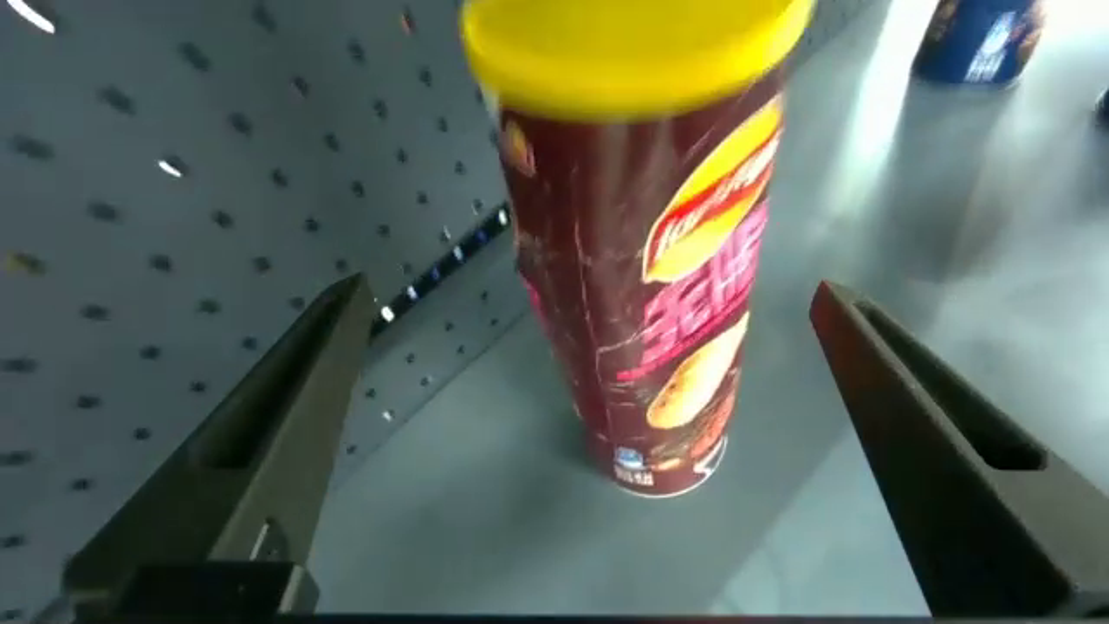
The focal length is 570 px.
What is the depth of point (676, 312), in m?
0.166
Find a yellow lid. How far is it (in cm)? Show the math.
Pixel: (579, 59)
Edge pixels: (470, 58), (782, 58)
Size in pixels = 782 - 470 = 312 px
Real size ≈ 6.6 cm
Depth = focal length * real size / size in pixels = 570 * 6.6 / 312 = 12.1 cm
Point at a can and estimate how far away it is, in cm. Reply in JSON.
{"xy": [976, 51], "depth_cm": 36.4}
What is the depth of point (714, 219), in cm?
14.3
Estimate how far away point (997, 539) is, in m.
0.074
